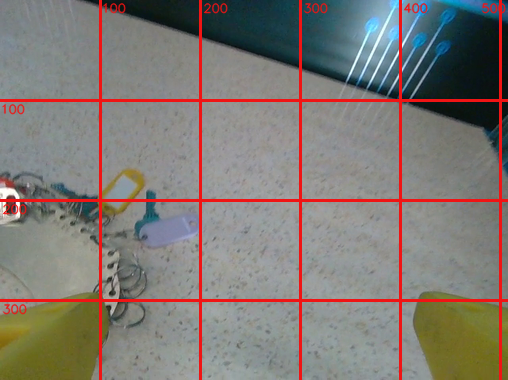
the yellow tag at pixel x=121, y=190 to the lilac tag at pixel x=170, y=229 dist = 5.6 centimetres.
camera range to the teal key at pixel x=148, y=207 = 25.8 centimetres.
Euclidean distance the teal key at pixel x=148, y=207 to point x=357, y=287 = 18.3 centimetres.
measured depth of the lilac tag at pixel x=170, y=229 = 24.6 centimetres.
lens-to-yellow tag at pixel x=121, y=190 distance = 25.8 centimetres.
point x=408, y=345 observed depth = 22.5 centimetres.
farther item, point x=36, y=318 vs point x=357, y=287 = Point x=357, y=287.
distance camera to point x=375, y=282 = 25.5 centimetres.
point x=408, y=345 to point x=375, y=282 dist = 4.9 centimetres.
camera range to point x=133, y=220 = 24.8 centimetres.
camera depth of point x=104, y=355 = 18.1 centimetres.
